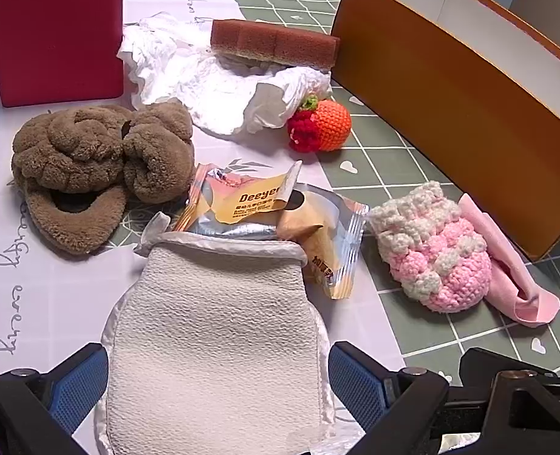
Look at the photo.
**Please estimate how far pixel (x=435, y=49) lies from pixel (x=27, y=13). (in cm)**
33.5 cm

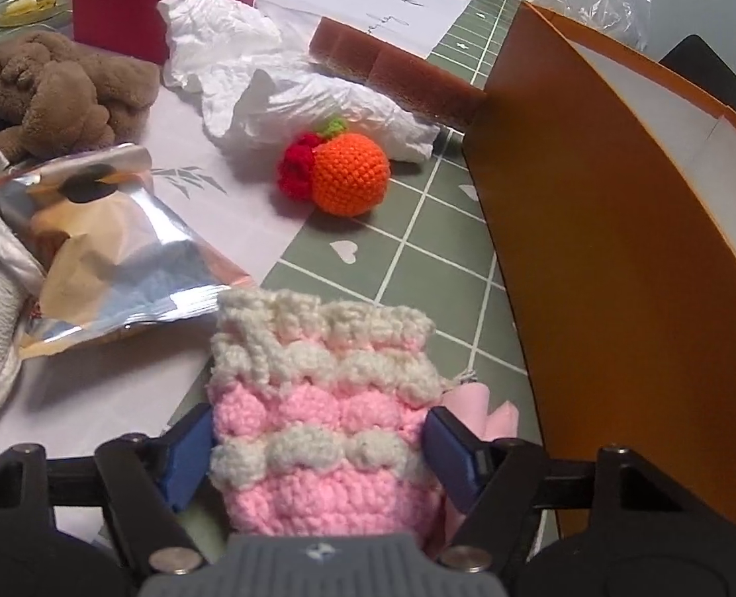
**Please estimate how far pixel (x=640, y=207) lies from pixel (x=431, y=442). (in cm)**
11.0 cm

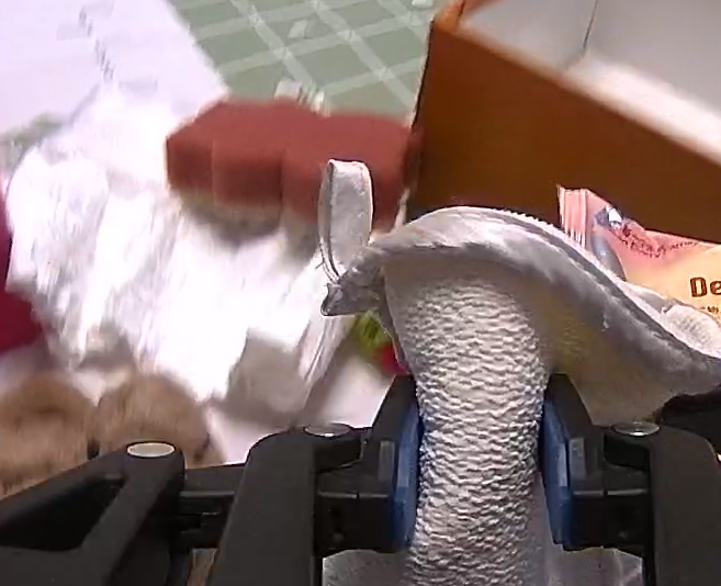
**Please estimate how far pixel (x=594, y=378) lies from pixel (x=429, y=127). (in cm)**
27.0 cm

